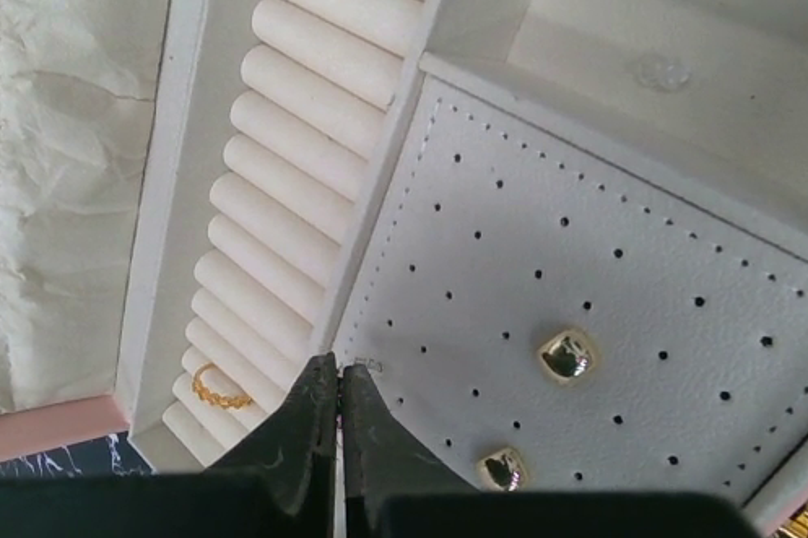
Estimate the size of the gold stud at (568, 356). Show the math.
Real span: about 1.1 cm
Edges: (547, 373), (590, 341)
Span in pixels = sqrt((590 - 547)^2 + (373 - 341)^2) = 54 px
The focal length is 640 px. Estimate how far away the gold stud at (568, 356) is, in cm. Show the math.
Distance = focal length * real span / span in pixels = 640 * 1.1 / 54 = 13.0 cm
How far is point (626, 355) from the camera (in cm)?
12.0
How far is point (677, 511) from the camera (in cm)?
3.2
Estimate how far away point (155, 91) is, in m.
0.195
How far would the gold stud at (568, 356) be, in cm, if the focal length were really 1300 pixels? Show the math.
Distance = focal length * real span / span in pixels = 1300 * 1.1 / 54 = 26.5 cm
